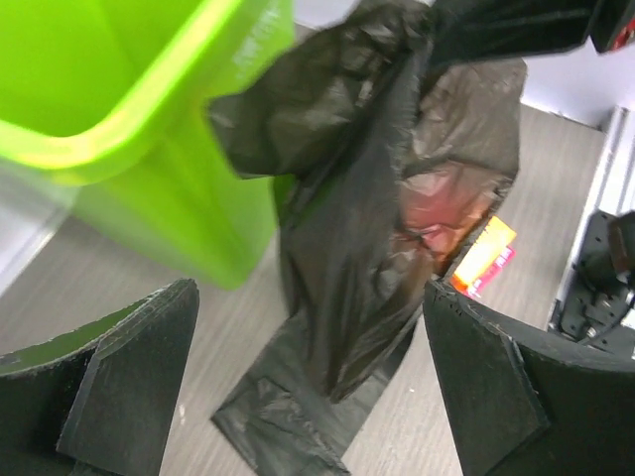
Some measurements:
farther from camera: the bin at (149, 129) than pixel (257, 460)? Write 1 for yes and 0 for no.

0

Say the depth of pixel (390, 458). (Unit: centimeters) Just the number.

46.6

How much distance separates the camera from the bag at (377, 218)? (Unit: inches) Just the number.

8.3

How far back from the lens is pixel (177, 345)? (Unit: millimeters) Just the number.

126

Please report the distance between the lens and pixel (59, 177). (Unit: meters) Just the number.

0.197

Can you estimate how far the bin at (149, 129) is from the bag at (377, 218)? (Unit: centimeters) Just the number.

13.0

